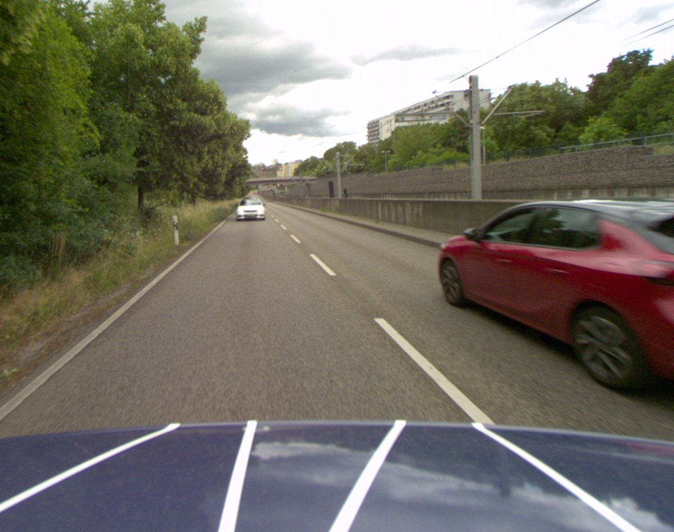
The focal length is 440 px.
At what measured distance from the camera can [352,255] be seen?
11.8 m

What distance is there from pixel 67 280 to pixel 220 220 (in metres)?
21.7

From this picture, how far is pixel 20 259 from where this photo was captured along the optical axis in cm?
625

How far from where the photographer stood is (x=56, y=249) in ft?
22.7

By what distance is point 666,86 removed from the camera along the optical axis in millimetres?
46123

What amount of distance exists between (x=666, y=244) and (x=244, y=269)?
789 cm

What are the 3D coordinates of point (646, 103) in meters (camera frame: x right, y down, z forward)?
(29.15, -16.12, 47.44)

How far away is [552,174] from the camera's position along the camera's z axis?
2463 centimetres

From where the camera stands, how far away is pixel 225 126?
53.3 ft

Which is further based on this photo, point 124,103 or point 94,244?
point 124,103

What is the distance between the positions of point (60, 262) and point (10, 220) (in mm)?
1261

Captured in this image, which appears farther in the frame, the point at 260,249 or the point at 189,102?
the point at 189,102

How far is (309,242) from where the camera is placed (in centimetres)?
1504

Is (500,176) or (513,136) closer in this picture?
(500,176)

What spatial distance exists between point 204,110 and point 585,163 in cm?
1762

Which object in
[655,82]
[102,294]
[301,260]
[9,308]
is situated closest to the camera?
[9,308]

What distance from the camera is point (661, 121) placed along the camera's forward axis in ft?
144

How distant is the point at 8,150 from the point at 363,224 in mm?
16518

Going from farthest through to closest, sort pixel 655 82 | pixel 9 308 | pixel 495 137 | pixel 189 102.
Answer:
pixel 495 137 → pixel 655 82 → pixel 189 102 → pixel 9 308

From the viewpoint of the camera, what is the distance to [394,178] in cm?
4964

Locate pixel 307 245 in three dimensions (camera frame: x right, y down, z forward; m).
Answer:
(-1.11, -0.69, 14.37)

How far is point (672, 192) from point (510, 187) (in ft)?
35.2

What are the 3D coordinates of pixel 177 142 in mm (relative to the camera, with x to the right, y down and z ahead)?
(-6170, -4650, 15472)
